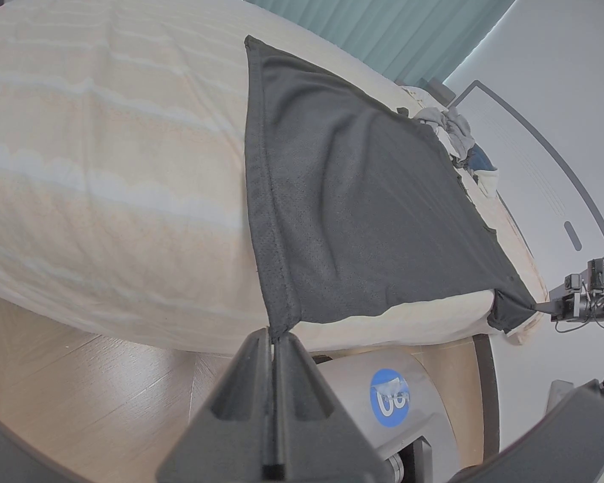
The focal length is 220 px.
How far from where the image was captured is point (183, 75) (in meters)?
0.154

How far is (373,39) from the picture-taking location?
3.968ft

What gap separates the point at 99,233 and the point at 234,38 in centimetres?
38.9

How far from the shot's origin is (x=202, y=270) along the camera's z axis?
118 mm

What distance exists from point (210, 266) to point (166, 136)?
90 mm

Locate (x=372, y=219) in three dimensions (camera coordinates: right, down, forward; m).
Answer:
(0.064, -0.019, 0.198)

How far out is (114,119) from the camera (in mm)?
98

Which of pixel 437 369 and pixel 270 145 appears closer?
pixel 270 145

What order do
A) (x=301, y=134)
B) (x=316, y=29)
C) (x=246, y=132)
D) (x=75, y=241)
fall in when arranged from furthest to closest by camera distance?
1. (x=316, y=29)
2. (x=301, y=134)
3. (x=246, y=132)
4. (x=75, y=241)

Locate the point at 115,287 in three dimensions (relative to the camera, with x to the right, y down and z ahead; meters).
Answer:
(-0.119, 0.033, 0.112)

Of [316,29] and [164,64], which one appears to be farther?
[316,29]

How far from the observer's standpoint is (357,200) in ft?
0.642

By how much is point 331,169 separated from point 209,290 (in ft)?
0.466

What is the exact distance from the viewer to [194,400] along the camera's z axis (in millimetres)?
374

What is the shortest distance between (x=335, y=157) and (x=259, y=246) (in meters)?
0.133

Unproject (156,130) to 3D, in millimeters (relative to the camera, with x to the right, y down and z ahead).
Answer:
(-93, -72, 114)

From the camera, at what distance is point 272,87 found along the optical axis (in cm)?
20.9

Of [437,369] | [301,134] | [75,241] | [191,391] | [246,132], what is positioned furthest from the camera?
[437,369]

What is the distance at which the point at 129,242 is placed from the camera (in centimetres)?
9.7

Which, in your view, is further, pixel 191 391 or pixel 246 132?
pixel 191 391

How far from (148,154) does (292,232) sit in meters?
0.101

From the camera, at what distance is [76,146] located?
0.079 meters
